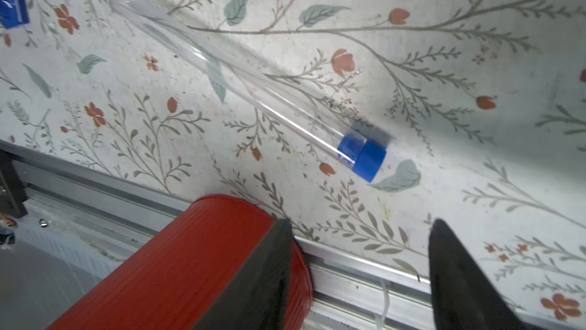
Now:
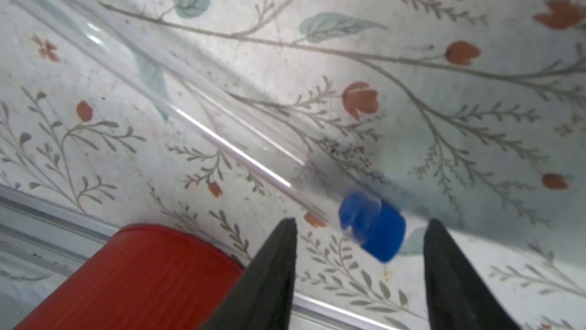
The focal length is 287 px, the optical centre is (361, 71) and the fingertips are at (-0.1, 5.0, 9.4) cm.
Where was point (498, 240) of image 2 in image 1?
[460, 163]
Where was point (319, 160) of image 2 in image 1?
[323, 114]
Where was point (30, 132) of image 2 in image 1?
[137, 128]
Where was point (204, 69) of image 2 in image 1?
[245, 58]
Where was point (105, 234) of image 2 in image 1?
[182, 210]
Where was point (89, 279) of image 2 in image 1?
[166, 242]
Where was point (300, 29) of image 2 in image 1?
[299, 19]
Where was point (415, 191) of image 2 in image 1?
[391, 129]
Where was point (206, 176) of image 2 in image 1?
[250, 143]
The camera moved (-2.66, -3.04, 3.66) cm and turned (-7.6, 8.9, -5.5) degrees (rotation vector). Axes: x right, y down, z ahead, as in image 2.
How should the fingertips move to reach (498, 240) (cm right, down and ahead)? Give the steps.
Same point in image 1: (460, 163)
Lens distortion: small
With the camera's turn undone = (460, 163) rotated by (7.6, -8.9, 5.5) degrees = (403, 126)
Shift in y = 126 - 240 = -114 px
Pixels from centre = 126 - 71 = 55 px
Depth = (focal length * move down - pixels from centre * move ahead) / shift = (287 * (-3.04) - 55 * 3.66) / (-114) = (-872.48 - 201.3) / (-114) = -1073.78 / (-114) = 9.4 cm
Right of the camera ~ 4.5 cm
Down from the camera ~ 5.2 cm
From the fingertips = (right, down, depth) - fingertips = (4.5, 5.2, 9.4) - (-0.1, 5.0, 9.4) = (4.6, 0.2, 0.0) cm
Between the fingers? maybe
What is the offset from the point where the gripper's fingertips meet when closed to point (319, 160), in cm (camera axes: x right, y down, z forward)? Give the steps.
Same point in image 1: (323, 114)
Lens distortion: small
With the camera's turn undone = (323, 114) rotated by (7.6, -8.9, 5.5) degrees = (275, 70)
Shift in y = 70 - 160 = -90 px
Pixels from centre = 70 - 71 = -1 px
Depth = (focal length * move down - pixels from centre * move ahead) / shift = (287 * (-3.04) - (-1) * 3.66) / (-90) = (-872.48 - (-3.66)) / (-90) = -868.82 / (-90) = 9.7 cm
Right of the camera ~ -1.4 cm
Down from the camera ~ 2.8 cm
From the fingertips = (right, down, depth) - fingertips = (-1.4, 2.8, 9.7) - (-0.1, 5.0, 9.4) = (-1.3, -2.2, 0.3) cm
Between the fingers? no
